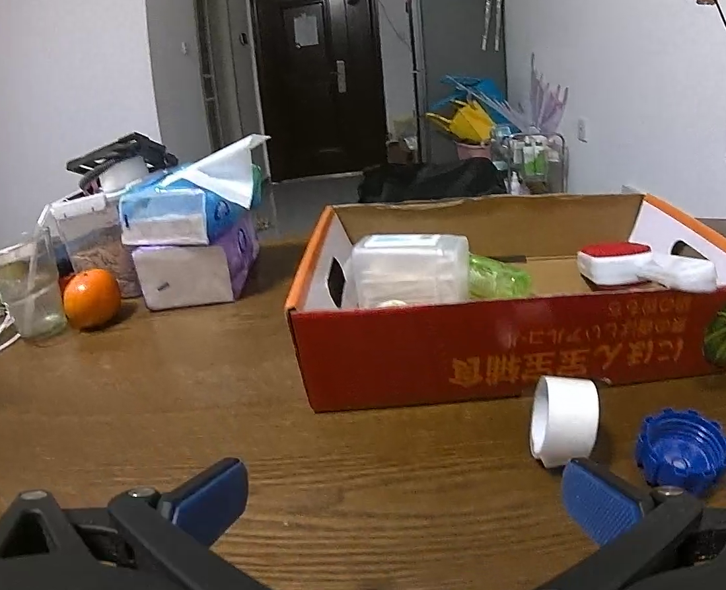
What depth does the camera see pixel [462, 21] at?
=> roughly 2.62 m
How far back from pixel [183, 210] is pixel [276, 4] along the optical axis?
=> roughly 3.60 m
By what amount is pixel [91, 18] deeper than pixel [205, 310]?
=> roughly 1.69 m
Is pixel [689, 69] nearer the camera than pixel [366, 22], or is it the reverse?
=> pixel [689, 69]
Length of the straight line joining pixel [205, 310] and pixel [366, 22]?
=> roughly 4.47 m
